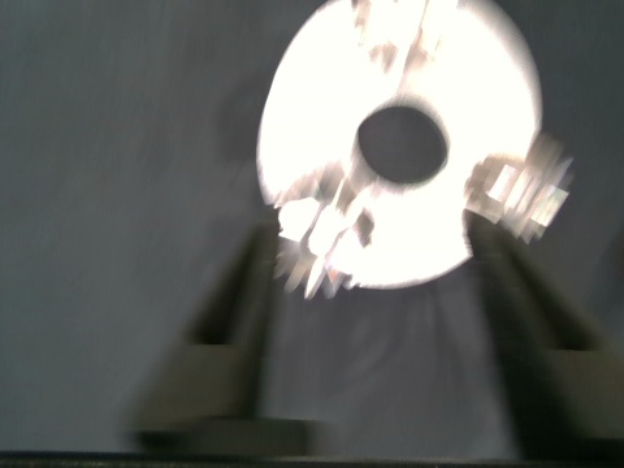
**Question:** Given the surface at column 27, row 34 and the surface at column 597, row 446, return the one farther from the camera.
**Answer:** The surface at column 27, row 34.

**Question:** Report the depth value at the surface at column 122, row 193. A rough figure will do. Write numbers in words.
**Answer:** Twenty-one centimetres.

**Question:** Between the surface at column 52, row 48 and the surface at column 469, row 190, which is at greater depth?
**Answer:** The surface at column 469, row 190.

**Question:** Check whether the distance from the camera to the surface at column 407, row 176 exceeds 10 centimetres.
**Answer:** Yes.

